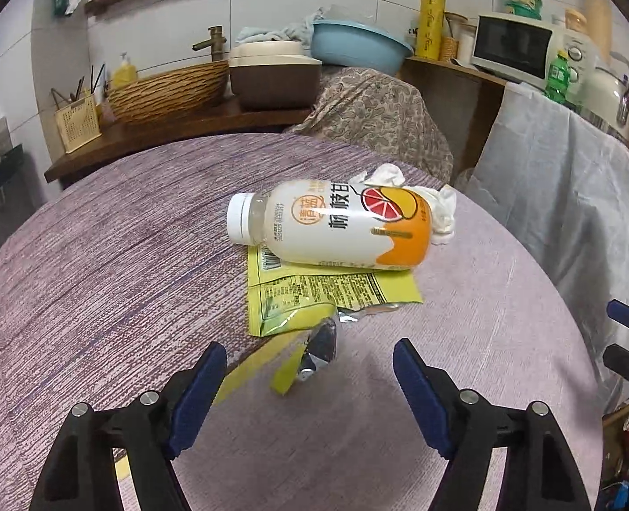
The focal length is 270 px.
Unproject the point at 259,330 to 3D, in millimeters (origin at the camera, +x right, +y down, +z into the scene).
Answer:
(-33, 45, 158)

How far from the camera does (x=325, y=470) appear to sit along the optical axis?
0.344 ft

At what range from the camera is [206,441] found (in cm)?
11.0

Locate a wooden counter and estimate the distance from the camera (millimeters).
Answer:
(178, 126), 544 millimeters

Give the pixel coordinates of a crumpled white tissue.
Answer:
(434,208)

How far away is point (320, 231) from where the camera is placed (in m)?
0.17

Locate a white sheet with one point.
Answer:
(572,205)

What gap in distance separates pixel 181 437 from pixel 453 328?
0.18 metres

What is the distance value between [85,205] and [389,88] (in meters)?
0.74

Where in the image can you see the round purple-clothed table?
(90, 263)

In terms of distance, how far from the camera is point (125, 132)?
56.5 centimetres

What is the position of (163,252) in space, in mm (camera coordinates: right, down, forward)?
(-133, -4, 211)

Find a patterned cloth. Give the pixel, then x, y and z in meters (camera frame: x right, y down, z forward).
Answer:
[379, 109], at (0.180, -0.407, 0.656)

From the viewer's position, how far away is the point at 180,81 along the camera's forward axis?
0.51 m

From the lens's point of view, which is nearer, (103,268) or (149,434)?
(149,434)

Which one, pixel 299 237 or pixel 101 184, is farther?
pixel 101 184

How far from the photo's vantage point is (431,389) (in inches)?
2.95

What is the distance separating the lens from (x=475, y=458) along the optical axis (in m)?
0.04

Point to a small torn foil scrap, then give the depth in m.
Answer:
(321, 352), 0.141 m

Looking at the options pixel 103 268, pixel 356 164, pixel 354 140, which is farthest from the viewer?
pixel 354 140

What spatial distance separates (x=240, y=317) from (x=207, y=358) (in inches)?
3.01

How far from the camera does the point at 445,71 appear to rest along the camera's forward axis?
0.87m

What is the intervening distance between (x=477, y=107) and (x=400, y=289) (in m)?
1.00
